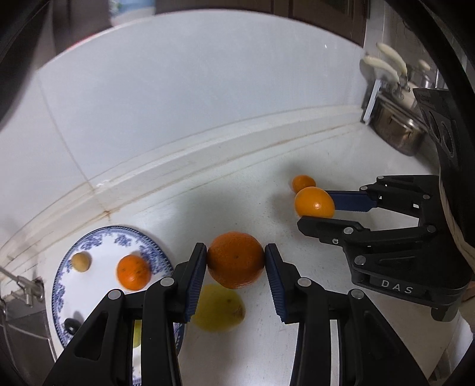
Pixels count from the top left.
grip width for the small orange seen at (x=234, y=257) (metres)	0.038
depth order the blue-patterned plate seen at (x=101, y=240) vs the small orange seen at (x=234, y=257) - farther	blue-patterned plate
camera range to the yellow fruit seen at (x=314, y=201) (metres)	0.145
